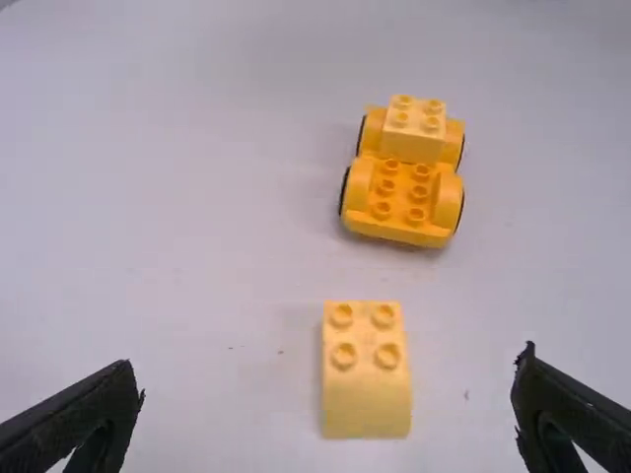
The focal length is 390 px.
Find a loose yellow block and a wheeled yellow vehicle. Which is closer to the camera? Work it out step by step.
Loose yellow block: pixel (365, 370), depth ≈ 14.5 cm
Wheeled yellow vehicle: pixel (406, 176), depth ≈ 20.4 cm
Comparison: 14.5 < 20.4
Closer: loose yellow block
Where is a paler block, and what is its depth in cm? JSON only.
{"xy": [414, 133], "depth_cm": 20.0}
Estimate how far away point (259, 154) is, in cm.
24.8
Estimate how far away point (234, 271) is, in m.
0.194
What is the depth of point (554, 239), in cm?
21.0
